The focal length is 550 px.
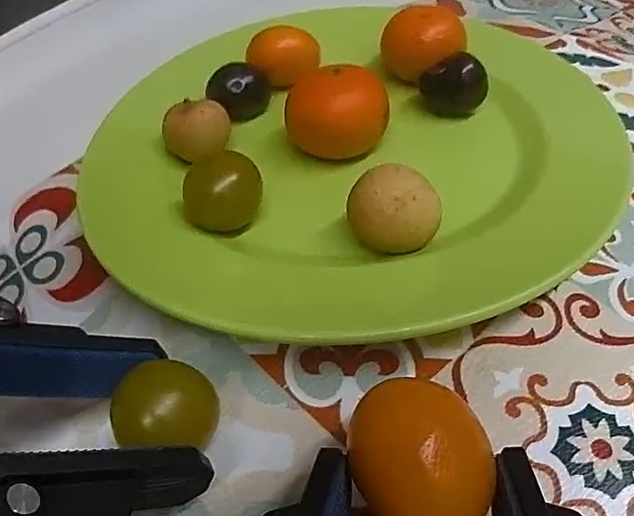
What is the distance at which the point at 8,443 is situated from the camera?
0.488 ft

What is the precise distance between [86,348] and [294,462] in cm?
6.1

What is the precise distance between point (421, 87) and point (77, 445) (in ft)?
0.618

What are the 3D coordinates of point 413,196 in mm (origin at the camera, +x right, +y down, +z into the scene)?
(28, -18, 160)

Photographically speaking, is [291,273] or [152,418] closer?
[152,418]

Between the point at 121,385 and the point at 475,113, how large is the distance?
0.586 ft

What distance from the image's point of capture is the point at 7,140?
27.9 cm

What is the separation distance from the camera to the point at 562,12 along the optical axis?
0.329 m

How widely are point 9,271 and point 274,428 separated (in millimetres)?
136

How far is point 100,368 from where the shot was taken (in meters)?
0.135

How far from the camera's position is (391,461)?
0.101 m

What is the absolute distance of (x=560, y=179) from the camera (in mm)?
179

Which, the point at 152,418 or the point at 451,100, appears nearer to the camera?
the point at 152,418

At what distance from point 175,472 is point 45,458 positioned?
0.099 ft

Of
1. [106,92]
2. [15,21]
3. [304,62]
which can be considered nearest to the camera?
[304,62]

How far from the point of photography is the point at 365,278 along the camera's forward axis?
0.157m

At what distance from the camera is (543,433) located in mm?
132

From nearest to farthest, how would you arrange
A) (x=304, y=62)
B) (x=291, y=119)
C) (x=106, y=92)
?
(x=291, y=119) < (x=304, y=62) < (x=106, y=92)

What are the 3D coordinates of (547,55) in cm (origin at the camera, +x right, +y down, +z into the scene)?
(10.6, -10.0, 23.5)

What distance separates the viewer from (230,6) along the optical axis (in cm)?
36.7

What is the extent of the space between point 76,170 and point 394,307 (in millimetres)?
178

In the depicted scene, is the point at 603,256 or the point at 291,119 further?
the point at 291,119

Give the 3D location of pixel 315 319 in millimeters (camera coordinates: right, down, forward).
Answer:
(-1, 16, 143)
